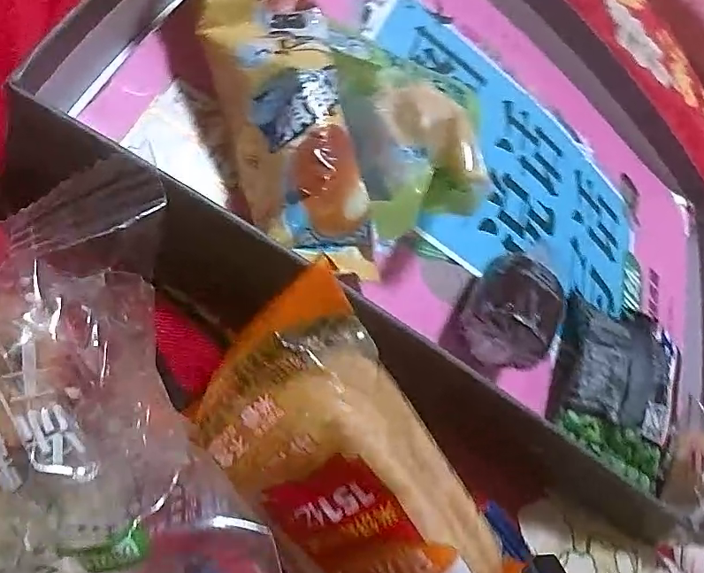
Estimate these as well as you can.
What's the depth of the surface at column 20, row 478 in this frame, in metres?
about 0.07 m

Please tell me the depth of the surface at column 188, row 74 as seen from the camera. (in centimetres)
about 14 cm

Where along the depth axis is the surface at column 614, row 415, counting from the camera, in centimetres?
about 17 cm

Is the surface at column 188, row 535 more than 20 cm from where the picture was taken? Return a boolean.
false

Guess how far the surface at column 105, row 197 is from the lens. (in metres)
about 0.09 m

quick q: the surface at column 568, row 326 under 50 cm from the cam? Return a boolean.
true

